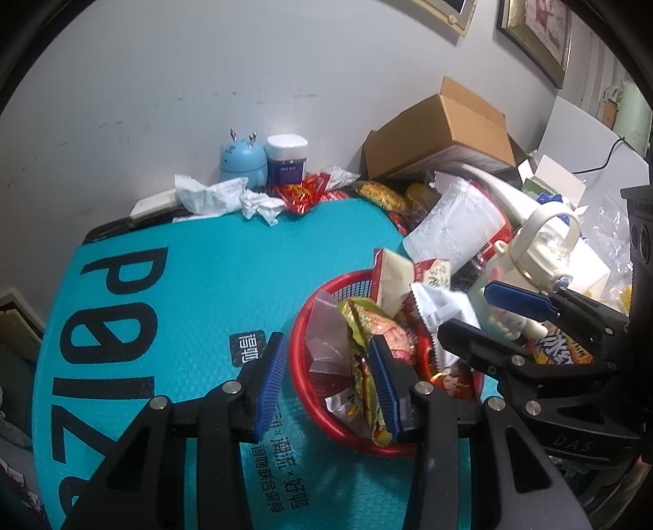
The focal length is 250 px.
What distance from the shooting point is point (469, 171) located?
0.332 metres

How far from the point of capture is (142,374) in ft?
0.644

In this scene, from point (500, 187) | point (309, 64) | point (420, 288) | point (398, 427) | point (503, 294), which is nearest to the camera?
point (398, 427)

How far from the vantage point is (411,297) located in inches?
7.44

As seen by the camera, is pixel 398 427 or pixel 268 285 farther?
pixel 268 285

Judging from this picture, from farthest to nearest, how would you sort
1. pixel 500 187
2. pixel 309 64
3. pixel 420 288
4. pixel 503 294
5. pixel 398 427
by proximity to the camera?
pixel 309 64 > pixel 500 187 > pixel 420 288 > pixel 503 294 > pixel 398 427

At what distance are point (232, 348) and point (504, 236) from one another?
0.381 m

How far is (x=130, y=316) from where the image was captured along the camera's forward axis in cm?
23.7

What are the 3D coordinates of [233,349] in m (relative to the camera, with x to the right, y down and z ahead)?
(-0.094, 0.075, 0.237)

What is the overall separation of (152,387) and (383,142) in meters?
0.521

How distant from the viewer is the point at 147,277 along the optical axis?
0.278 meters

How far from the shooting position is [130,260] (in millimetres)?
292

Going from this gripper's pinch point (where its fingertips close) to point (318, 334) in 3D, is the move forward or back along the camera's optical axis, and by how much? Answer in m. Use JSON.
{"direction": "forward", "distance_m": 0.061}

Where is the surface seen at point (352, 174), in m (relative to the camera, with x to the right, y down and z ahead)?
(0.052, -0.192, 0.447)

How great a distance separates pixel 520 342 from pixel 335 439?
24.4 cm

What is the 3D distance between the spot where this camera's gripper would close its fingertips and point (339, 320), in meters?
0.059

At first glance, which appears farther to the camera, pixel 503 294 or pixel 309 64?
pixel 309 64

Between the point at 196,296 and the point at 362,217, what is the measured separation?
0.925ft

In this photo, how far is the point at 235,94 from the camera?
321 mm

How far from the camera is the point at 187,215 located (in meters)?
0.371

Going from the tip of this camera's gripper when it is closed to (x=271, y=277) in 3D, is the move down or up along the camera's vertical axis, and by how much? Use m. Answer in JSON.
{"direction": "up", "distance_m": 0.033}

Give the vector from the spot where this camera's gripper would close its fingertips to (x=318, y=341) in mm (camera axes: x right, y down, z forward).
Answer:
(-5, 16, 59)

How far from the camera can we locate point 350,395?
174mm

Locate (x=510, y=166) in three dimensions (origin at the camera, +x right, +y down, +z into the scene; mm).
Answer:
(372, -220, 367)

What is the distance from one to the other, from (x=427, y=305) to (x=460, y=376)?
6.1 centimetres

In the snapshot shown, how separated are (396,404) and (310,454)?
0.160 meters

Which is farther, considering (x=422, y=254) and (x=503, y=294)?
(x=422, y=254)
